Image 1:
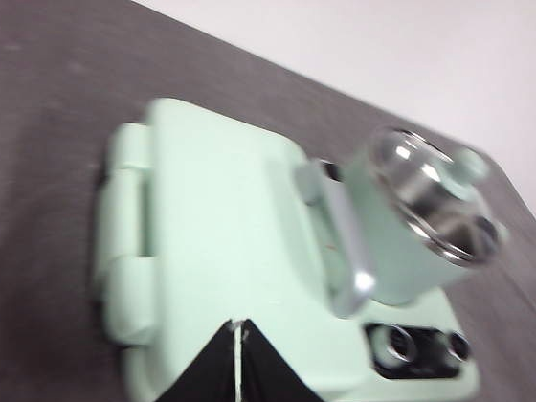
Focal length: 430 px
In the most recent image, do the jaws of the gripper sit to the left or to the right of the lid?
Left.
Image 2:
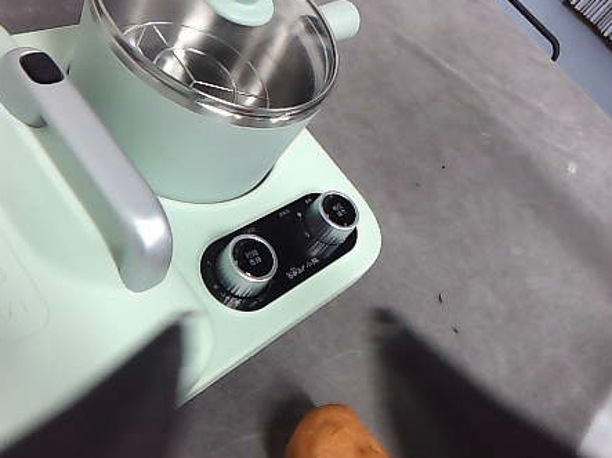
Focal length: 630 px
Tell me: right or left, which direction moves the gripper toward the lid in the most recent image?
Left.
